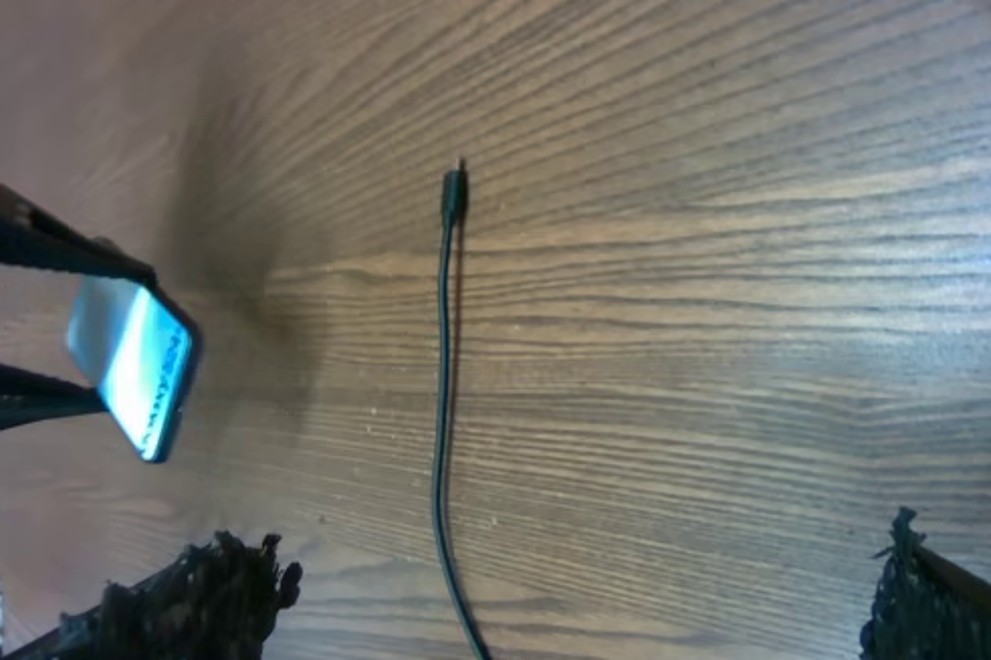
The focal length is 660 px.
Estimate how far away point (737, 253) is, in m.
0.238
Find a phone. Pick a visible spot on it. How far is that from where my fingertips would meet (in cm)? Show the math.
Where the fingertips would meet: at (578, 576), depth ≈ 9.5 cm
Phone: at (134, 336), depth ≈ 34.2 cm
Forward = object depth - fingertip depth = 34.2 - 9.5 = 24.7 cm
Right of the fingertips ≈ -23.4 cm
Down from the fingertips ≈ -3.5 cm
Distance = sqrt(forward^2 + right^2 + down^2) = sqrt(24.7^2 + (-23.4)^2 + (-3.5)^2) = 34.2 cm
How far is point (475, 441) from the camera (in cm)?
31.5
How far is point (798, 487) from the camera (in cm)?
22.7
